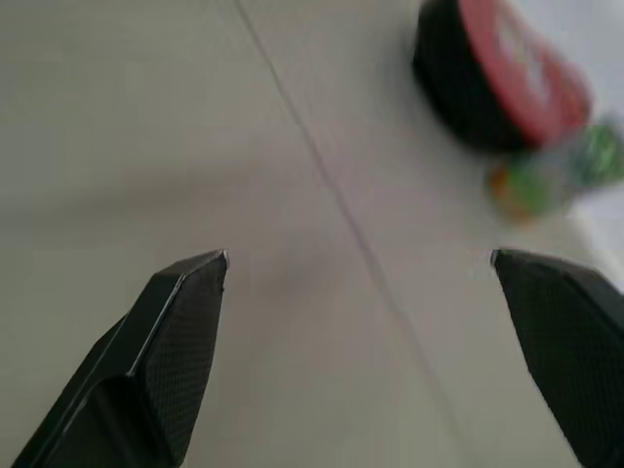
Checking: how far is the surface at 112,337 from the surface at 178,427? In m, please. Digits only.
0.021
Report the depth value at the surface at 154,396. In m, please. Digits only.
0.060
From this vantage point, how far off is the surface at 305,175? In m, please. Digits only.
0.256
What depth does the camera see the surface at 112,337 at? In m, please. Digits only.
0.062
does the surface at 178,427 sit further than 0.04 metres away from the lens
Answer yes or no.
Yes
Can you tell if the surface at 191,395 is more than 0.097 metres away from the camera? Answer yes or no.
No
